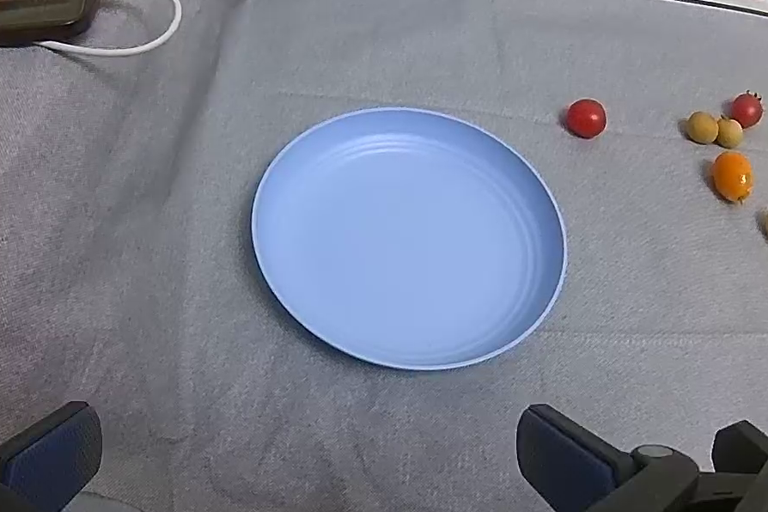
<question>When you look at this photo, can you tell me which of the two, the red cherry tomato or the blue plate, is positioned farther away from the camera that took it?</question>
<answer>The red cherry tomato</answer>
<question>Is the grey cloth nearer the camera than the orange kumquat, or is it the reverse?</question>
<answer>The grey cloth</answer>
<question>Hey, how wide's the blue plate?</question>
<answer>19.3 cm</answer>
